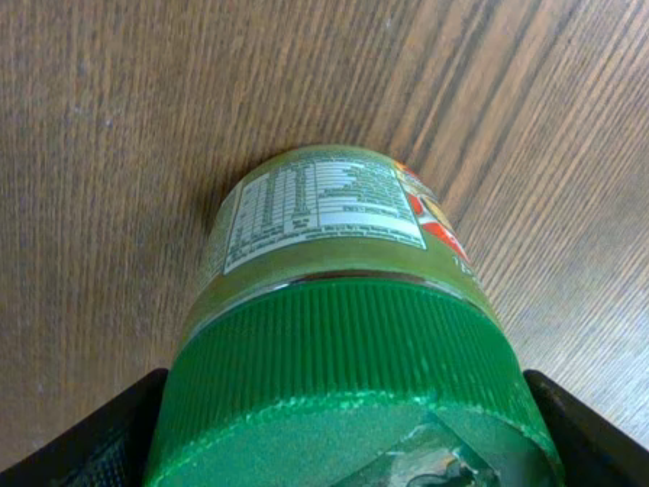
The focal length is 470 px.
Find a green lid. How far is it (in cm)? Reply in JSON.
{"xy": [346, 384], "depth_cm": 6.1}
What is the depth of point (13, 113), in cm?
11.8
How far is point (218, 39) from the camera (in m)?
0.112
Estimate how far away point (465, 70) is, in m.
0.119
